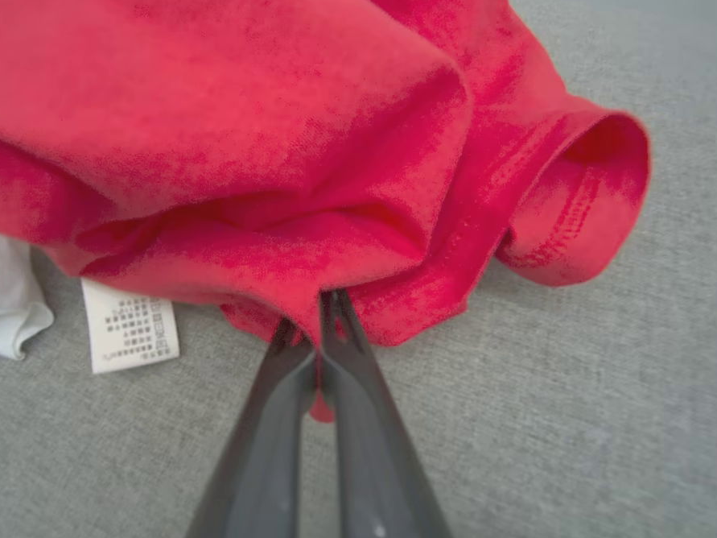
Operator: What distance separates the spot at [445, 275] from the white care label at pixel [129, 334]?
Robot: About 9.7 cm, straight-line.
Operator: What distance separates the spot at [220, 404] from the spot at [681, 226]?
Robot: About 17.3 cm, straight-line.
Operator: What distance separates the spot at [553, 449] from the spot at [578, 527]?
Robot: About 1.9 cm, straight-line.
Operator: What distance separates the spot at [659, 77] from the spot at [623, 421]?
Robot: About 17.3 cm, straight-line.
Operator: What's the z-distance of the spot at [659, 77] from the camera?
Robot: I'd estimate 20.4 cm.
